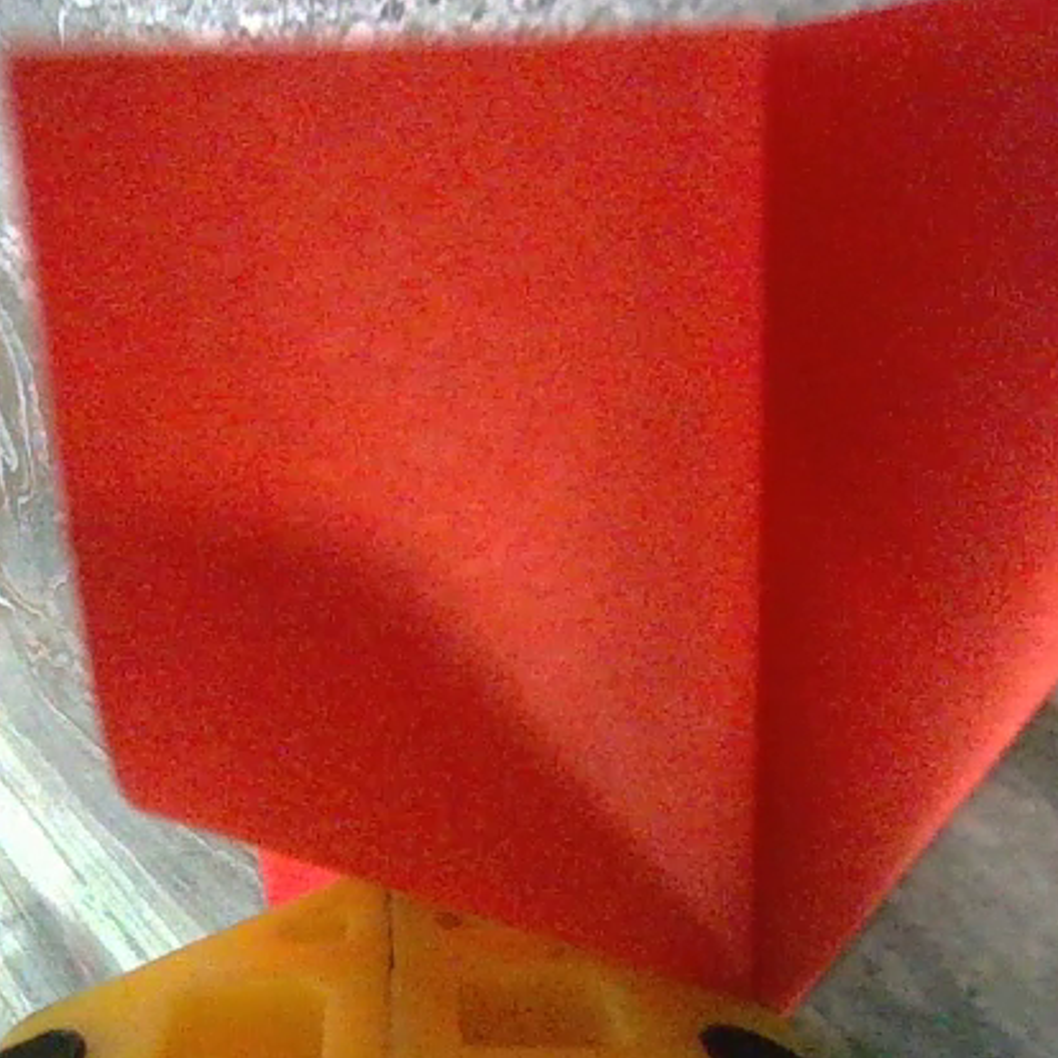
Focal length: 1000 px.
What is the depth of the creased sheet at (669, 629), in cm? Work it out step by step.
Real size ≈ 6.0 cm
Edge pixels: (606, 39), (707, 982)
Size in pixels = sqrt((707 - 606)^2 + (982 - 39)^2) = 948 px
Distance from the camera = focal length * real size / size in pixels = 1000 * 6.0 / 948 = 6.3 cm
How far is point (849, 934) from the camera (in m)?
0.060
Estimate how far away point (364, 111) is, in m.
0.065
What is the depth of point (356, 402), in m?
0.071
